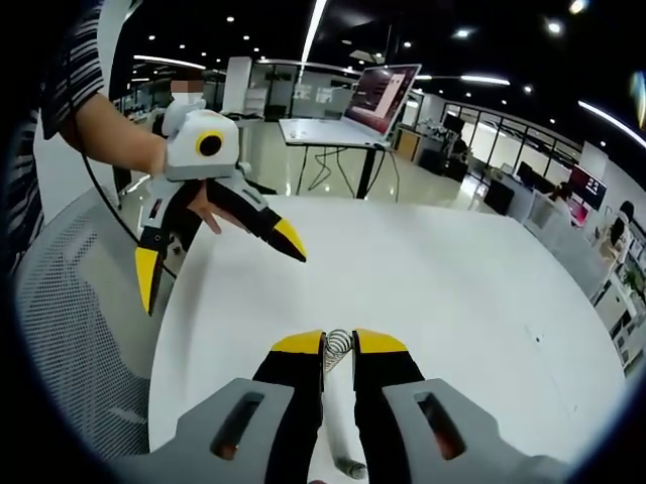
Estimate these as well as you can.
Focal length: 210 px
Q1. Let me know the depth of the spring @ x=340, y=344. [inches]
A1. 4.7

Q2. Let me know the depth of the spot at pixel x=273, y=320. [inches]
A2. 9.3

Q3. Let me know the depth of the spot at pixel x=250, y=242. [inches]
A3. 13.6

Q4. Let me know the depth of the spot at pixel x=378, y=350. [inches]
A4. 3.3

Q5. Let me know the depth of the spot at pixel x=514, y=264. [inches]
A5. 16.9

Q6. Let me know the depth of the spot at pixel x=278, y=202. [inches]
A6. 18.9

